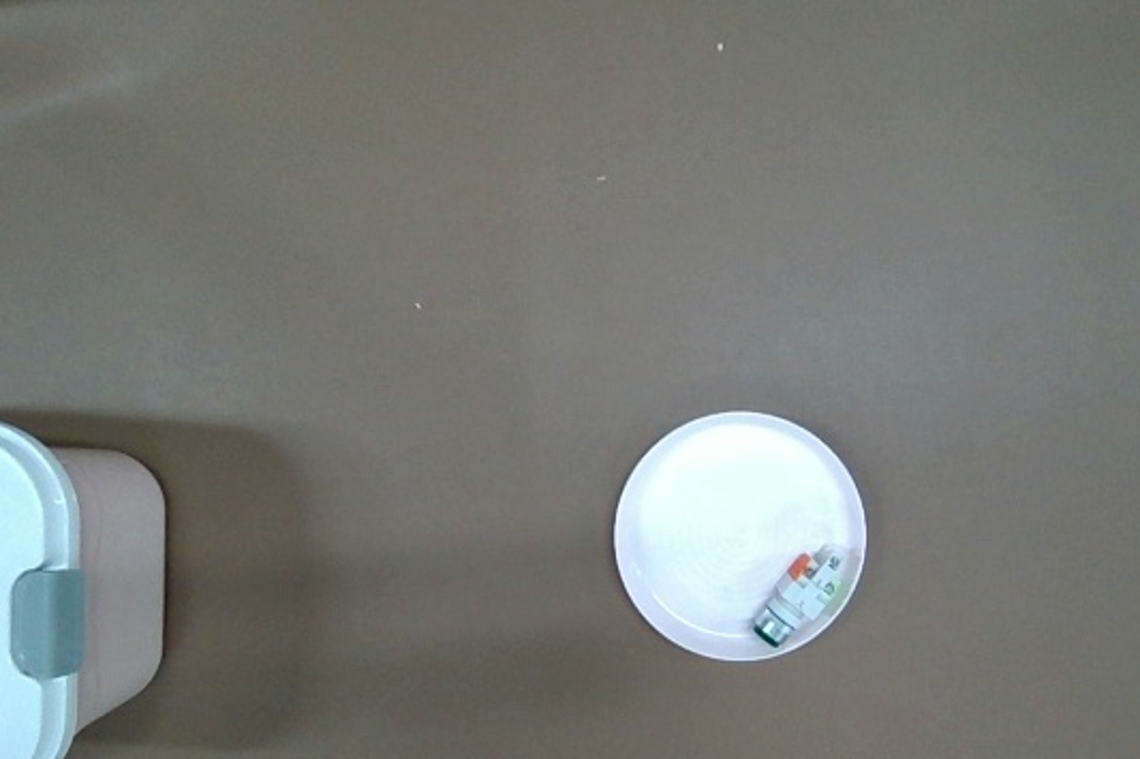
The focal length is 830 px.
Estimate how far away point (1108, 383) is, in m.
0.60
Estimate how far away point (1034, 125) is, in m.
0.60
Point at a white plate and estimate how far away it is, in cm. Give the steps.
Position in the image: (738, 494)
Edges: (614, 536), (865, 536)
Size in pixels = 865 - 614 = 251 px
Physical size ~ 18.4 cm
Distance from the camera = focal length * physical size / size in pixels = 830 * 18.4 / 251 = 60.8 cm
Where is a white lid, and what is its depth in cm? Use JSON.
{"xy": [20, 494], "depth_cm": 48.5}
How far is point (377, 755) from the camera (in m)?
0.65
